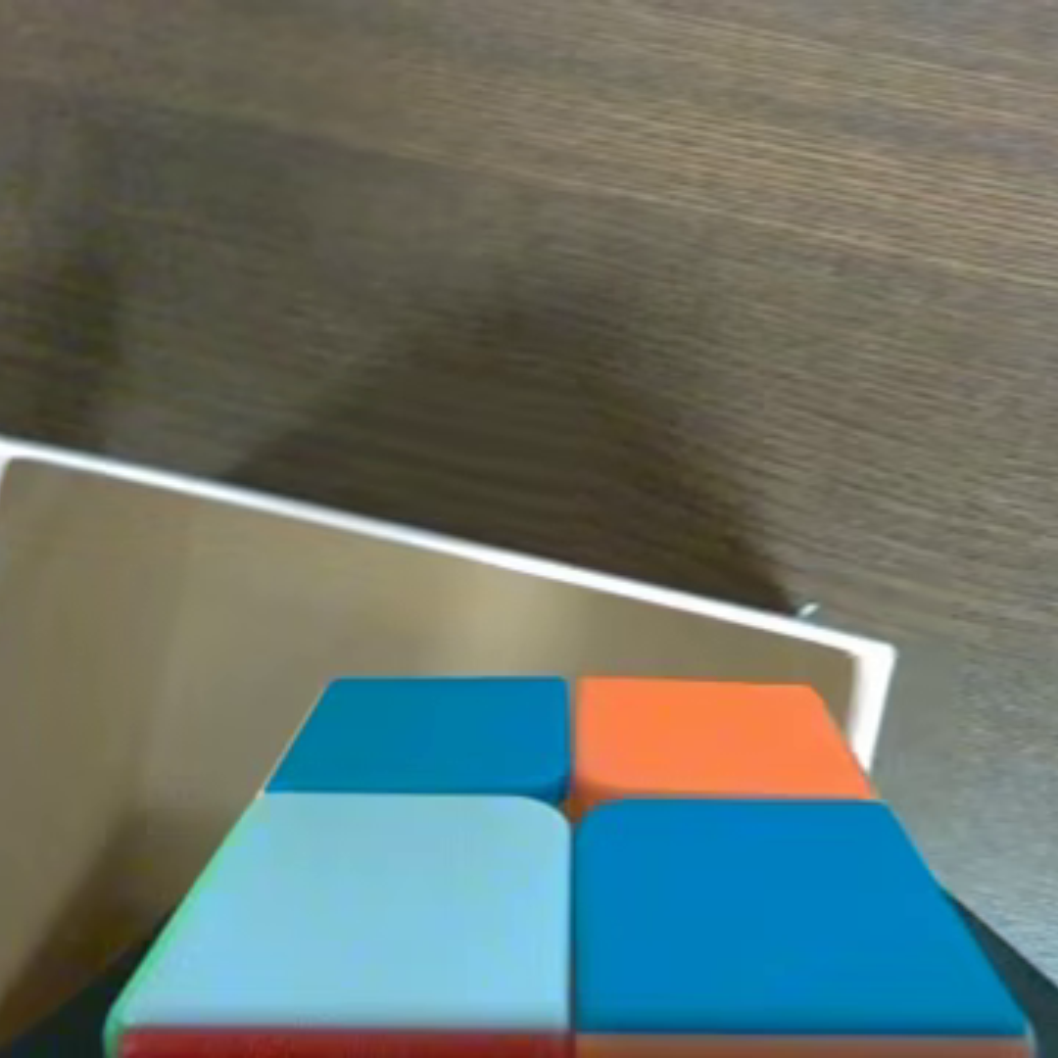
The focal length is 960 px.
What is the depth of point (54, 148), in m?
0.30
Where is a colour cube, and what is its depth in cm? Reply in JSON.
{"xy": [415, 921], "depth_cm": 6.5}
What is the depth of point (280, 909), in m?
0.07
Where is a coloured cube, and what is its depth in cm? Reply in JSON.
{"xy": [774, 941], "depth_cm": 6.3}
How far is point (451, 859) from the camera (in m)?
0.07
